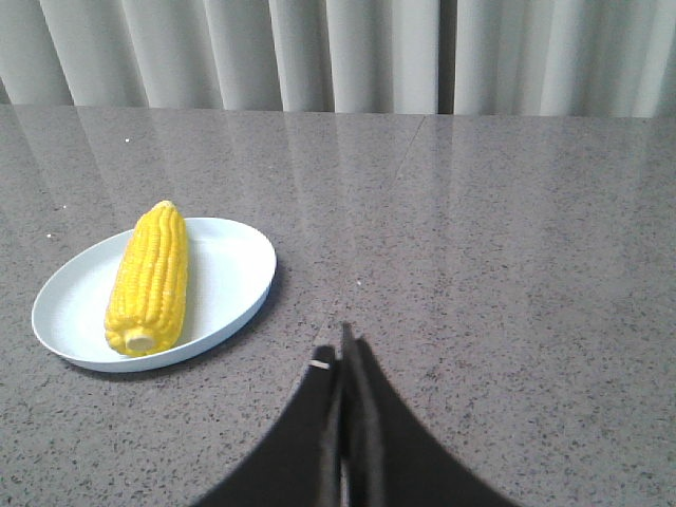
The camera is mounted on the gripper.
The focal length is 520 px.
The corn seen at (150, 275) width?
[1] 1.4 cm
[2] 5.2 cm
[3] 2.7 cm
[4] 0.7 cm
[2]
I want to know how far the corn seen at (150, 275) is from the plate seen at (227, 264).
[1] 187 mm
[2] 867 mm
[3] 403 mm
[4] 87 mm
[4]
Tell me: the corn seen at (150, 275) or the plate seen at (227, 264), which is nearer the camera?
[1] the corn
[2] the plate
[1]
